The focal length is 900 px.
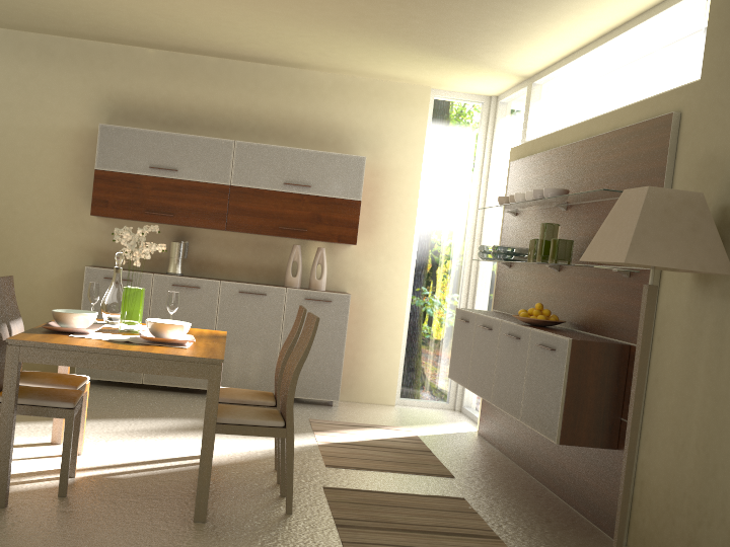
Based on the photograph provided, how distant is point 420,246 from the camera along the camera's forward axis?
28.0 ft

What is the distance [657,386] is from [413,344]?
162 inches

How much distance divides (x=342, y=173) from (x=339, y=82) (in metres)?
0.92

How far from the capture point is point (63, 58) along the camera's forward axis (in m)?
7.91

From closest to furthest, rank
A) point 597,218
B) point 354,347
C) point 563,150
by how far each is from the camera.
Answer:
point 597,218 < point 563,150 < point 354,347

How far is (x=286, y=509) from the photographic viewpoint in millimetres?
4542

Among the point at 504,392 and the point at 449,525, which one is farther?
the point at 504,392

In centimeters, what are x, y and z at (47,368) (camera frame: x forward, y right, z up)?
(796, -285, -85)

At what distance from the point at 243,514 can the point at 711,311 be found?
2436 mm

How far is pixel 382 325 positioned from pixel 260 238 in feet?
4.58

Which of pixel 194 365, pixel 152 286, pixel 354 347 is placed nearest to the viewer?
pixel 194 365

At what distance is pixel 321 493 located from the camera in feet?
16.4

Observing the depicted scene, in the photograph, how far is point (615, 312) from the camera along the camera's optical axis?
5.06 meters

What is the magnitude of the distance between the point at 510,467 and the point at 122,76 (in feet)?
15.6

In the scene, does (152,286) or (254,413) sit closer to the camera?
(254,413)

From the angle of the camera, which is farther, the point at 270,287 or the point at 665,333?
the point at 270,287

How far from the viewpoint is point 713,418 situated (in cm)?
403

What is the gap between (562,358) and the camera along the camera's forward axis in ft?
15.9

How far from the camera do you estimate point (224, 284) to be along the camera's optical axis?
782cm

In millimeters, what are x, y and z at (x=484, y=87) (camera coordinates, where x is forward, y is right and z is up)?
(8184, 1070, 1673)

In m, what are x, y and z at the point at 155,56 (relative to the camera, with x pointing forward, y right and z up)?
(8.01, -1.87, 1.94)

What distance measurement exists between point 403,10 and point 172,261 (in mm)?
3151

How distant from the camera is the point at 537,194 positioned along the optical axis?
5.96m
